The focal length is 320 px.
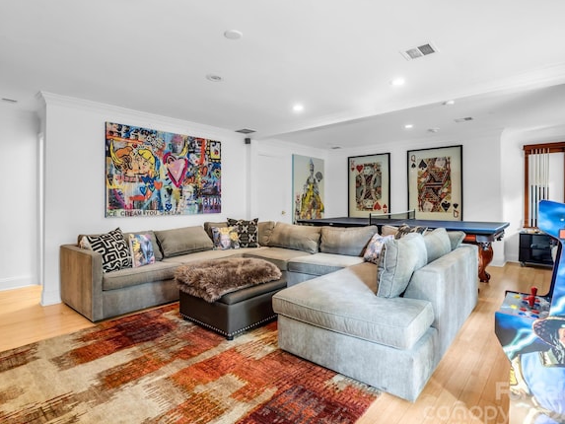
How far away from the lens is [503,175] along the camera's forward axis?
585cm

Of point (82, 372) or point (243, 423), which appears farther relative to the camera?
point (82, 372)

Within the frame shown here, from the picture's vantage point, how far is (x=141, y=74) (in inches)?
123

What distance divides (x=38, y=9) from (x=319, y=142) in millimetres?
5515

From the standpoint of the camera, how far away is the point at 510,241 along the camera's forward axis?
5.99 meters

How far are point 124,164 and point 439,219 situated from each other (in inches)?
227

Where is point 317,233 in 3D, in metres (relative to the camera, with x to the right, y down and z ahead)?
(0.49, 0.29, 4.42)

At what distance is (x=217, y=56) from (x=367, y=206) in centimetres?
554

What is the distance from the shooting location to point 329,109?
441cm

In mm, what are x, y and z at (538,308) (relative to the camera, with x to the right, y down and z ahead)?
(1239, 464, 1559)

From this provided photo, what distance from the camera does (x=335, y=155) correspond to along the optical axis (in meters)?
8.03

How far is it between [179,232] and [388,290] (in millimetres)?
3078

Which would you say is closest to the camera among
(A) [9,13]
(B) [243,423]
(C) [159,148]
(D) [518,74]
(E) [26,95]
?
(B) [243,423]

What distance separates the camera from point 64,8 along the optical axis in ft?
6.73

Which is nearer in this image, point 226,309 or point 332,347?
point 332,347

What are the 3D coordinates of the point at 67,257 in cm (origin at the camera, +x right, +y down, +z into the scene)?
(-243, 52, 363)

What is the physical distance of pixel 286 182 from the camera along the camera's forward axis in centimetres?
699

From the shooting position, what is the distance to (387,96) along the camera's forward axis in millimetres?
3783

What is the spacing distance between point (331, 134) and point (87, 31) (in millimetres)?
4523

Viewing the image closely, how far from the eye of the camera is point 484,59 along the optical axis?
2815 millimetres

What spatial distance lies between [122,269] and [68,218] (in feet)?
3.45

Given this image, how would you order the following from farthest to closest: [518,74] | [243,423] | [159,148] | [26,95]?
1. [159,148]
2. [26,95]
3. [518,74]
4. [243,423]

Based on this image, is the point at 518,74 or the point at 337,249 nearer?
the point at 518,74
